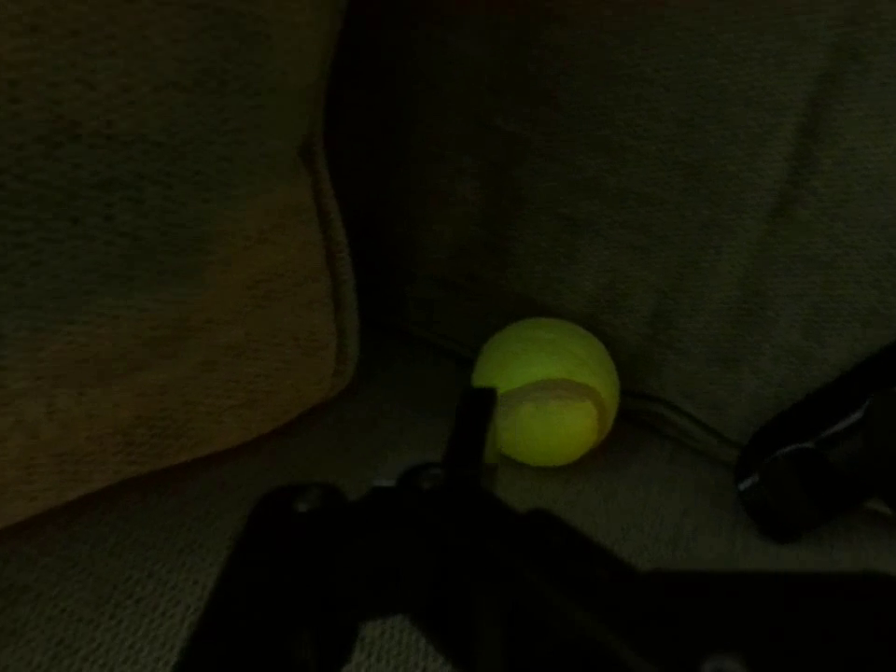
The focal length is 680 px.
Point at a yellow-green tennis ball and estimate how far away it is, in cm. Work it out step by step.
Position in the image: (547, 367)
Edge pixels: (519, 321), (579, 456)
Size in pixels = sqrt((579 - 519)^2 + (456 - 321)^2) = 148 px
Physical size: about 6.0 cm
Distance = focal length * physical size / size in pixels = 680 * 6.0 / 148 = 27.6 cm
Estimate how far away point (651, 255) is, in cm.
28.2
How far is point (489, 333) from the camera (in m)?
0.319
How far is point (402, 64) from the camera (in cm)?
28.1
